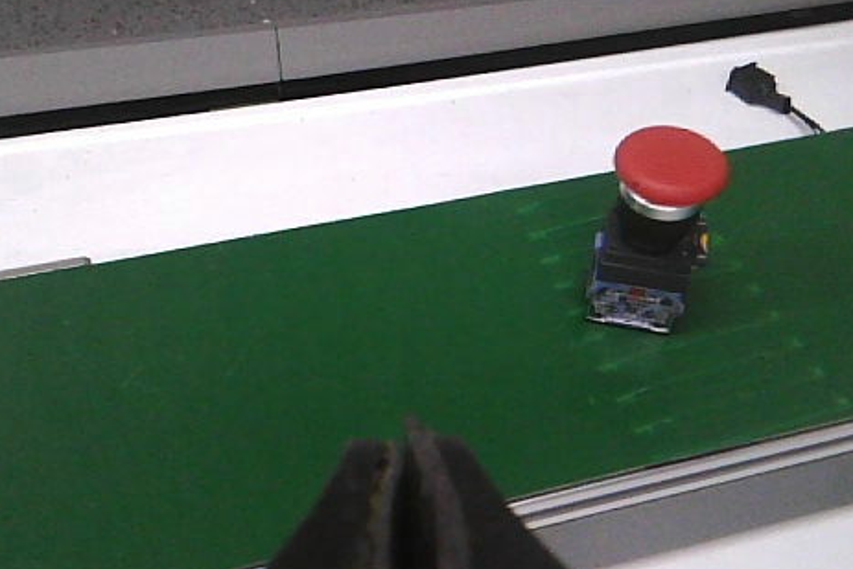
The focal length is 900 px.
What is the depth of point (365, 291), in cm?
36.7
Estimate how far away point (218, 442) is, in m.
0.319
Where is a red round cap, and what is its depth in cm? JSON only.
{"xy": [667, 164], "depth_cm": 30.3}
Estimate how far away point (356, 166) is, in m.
0.523
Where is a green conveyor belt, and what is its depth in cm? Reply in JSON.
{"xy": [111, 431], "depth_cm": 32.1}
